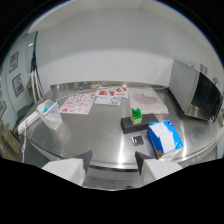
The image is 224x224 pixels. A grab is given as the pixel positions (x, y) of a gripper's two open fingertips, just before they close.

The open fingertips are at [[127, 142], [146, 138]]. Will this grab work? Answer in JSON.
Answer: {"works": false, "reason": "blocked"}

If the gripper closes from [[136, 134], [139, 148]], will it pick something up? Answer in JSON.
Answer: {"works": true}

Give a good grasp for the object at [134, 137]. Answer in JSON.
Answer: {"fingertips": [[136, 134], [138, 148]]}

